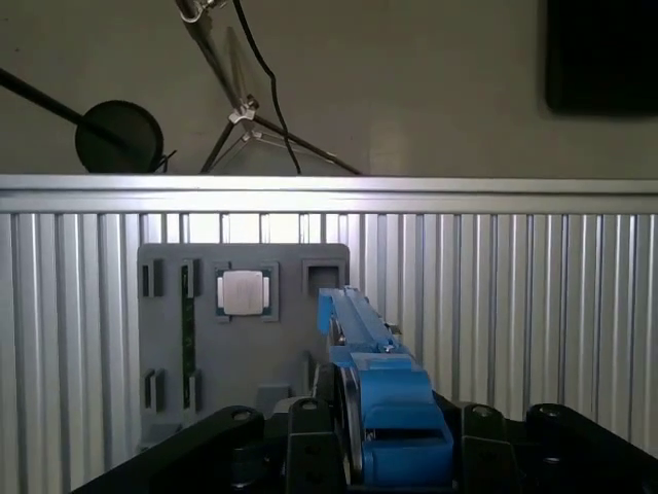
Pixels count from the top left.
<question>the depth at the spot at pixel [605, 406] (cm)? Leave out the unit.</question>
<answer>44.5</answer>
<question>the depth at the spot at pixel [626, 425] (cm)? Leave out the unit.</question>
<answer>44.9</answer>
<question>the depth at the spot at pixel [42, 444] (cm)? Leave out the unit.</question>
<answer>39.1</answer>
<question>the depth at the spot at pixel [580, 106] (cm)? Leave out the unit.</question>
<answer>124.8</answer>
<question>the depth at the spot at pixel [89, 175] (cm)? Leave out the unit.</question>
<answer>39.0</answer>
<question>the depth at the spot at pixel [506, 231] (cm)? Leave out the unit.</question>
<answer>43.3</answer>
